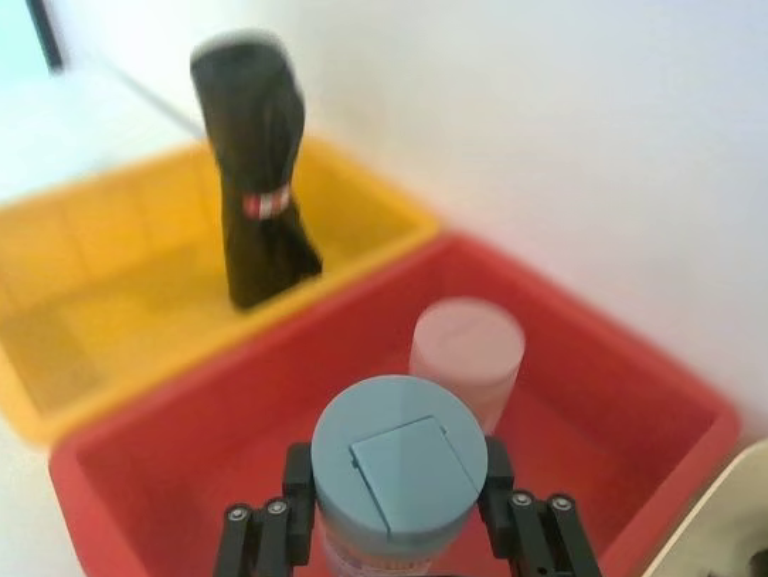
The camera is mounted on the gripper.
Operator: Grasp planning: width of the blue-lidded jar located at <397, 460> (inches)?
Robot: 1.9
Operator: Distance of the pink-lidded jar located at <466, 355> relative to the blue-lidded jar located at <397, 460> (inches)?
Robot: 3.7
